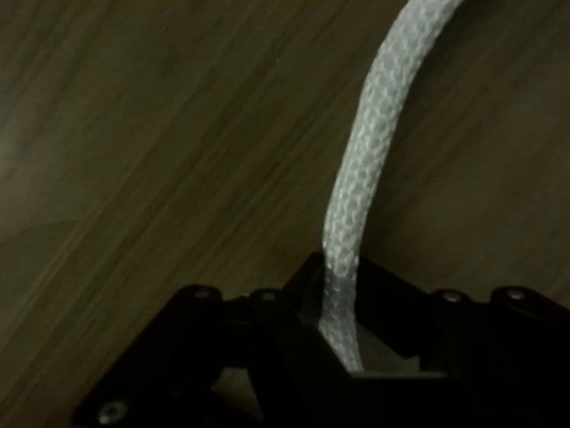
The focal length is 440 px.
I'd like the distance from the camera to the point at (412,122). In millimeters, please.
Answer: Its depth is about 160 mm.
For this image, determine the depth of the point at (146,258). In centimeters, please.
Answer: It's about 16.7 cm away.
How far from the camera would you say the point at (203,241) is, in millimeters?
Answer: Estimated at 167 mm.
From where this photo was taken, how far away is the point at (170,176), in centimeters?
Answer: Around 15.9 cm.
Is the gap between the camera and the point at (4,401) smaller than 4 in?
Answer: no
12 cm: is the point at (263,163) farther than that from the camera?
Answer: yes
